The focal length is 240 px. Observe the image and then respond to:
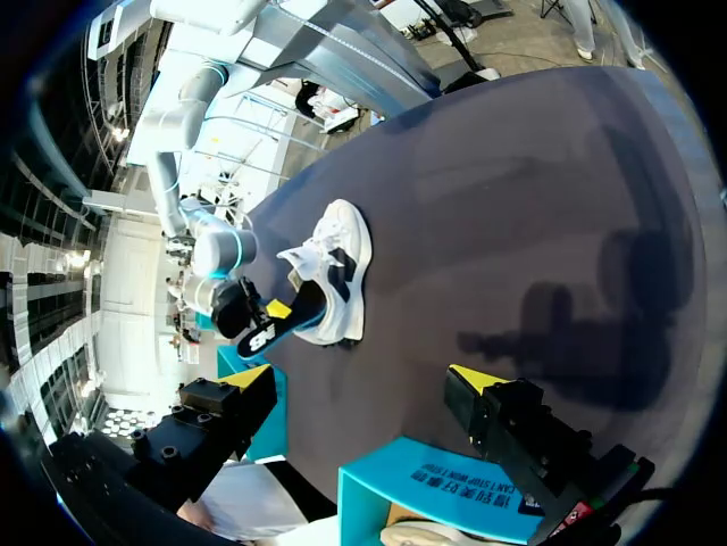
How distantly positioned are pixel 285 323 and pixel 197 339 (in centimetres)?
676.5

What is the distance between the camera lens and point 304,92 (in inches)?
80.72

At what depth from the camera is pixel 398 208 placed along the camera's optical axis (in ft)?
1.392

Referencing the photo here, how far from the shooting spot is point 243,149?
11.092ft

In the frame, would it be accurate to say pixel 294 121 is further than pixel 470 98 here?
Yes

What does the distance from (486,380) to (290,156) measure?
330.5cm

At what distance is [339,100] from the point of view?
185.3 centimetres

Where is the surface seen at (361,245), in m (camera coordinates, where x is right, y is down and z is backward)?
(0.000, -0.061, -0.440)

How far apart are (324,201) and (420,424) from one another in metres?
0.551

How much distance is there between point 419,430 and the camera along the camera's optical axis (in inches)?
12.95

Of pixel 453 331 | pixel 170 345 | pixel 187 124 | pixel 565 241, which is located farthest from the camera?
pixel 170 345

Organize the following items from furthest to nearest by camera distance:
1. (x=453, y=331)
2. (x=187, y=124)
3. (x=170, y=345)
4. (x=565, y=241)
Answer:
(x=170, y=345)
(x=187, y=124)
(x=453, y=331)
(x=565, y=241)

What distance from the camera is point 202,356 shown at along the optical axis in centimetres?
513.5

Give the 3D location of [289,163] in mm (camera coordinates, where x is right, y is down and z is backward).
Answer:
(-931, -1475, -2739)

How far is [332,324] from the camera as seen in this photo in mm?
414

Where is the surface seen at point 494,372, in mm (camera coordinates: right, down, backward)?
(177, 125, -268)

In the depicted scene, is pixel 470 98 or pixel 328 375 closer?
pixel 470 98

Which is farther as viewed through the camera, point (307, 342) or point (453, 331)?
point (307, 342)

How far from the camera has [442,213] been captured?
1.172 feet

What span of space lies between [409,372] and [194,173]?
510.2 centimetres

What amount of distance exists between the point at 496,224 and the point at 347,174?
1.264ft

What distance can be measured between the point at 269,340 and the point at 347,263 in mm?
191

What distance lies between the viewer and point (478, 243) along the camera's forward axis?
1.019 ft
